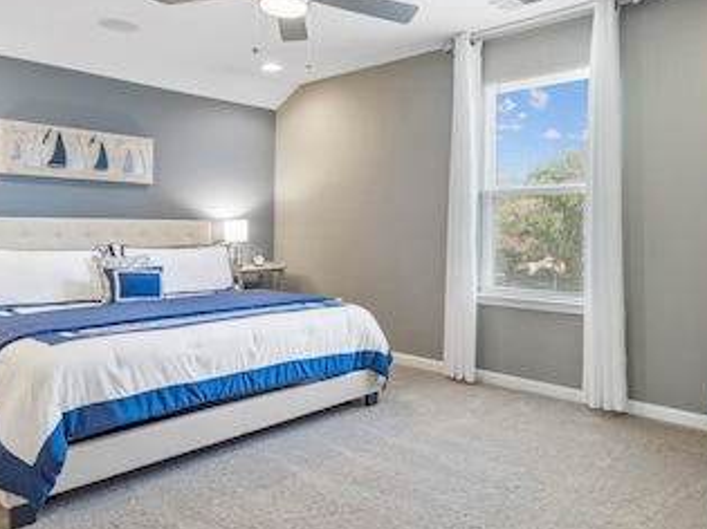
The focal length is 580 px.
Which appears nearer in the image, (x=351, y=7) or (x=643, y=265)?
(x=351, y=7)

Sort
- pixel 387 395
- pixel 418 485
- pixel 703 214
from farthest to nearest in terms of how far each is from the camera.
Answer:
pixel 387 395
pixel 703 214
pixel 418 485

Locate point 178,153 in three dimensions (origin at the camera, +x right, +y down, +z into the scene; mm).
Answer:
(-1579, -1029, 5302)

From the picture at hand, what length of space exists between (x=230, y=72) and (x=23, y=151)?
177cm

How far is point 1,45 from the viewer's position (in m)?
4.19

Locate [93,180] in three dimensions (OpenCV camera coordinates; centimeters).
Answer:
(-211, -70, 479)

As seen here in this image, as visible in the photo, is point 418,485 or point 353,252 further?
point 353,252

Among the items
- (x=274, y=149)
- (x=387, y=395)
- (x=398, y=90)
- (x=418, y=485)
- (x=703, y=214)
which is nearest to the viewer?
(x=418, y=485)

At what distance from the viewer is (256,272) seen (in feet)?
18.2

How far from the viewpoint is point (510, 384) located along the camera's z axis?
13.8ft

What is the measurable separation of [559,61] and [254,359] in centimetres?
281

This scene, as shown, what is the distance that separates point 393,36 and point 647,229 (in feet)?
7.39

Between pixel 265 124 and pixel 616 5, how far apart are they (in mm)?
3531

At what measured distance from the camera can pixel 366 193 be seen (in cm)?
512

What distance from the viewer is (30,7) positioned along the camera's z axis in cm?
373

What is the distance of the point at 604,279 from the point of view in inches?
139

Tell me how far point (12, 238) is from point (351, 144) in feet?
9.08

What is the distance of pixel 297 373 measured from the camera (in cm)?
334

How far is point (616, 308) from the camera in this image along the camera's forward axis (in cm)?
351

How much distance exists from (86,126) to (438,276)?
3094 millimetres

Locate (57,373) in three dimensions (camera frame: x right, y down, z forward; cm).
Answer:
(-119, 43, 243)

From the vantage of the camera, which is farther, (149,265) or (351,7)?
(149,265)

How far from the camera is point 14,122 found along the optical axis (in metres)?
4.35
